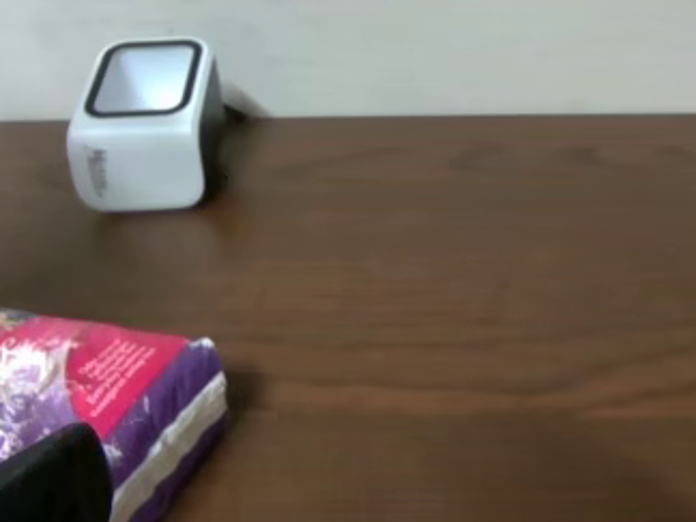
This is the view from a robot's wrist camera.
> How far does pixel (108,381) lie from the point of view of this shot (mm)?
274 millimeters
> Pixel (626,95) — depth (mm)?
562 millimeters
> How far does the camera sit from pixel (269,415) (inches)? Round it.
13 inches
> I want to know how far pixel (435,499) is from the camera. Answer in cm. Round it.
28 centimeters
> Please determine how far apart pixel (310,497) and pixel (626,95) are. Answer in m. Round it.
0.44 meters
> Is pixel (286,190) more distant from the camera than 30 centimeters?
yes
